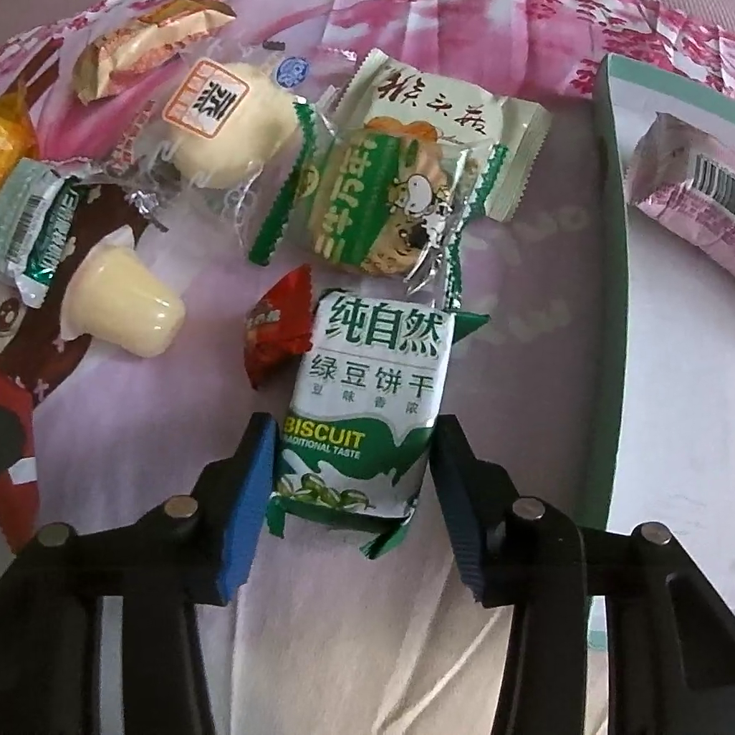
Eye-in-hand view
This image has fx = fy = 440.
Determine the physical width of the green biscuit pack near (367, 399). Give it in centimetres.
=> Best guess: 3.9 centimetres.
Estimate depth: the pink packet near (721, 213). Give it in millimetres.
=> Somewhere near 113 millimetres.
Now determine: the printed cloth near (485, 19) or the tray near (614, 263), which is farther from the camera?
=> My answer is the printed cloth.
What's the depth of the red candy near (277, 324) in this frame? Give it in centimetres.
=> Around 12.6 centimetres.
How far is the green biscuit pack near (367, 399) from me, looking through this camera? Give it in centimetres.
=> Roughly 11.6 centimetres from the viewpoint.
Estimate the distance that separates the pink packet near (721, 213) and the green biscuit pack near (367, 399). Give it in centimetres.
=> That's roughly 14.2 centimetres.
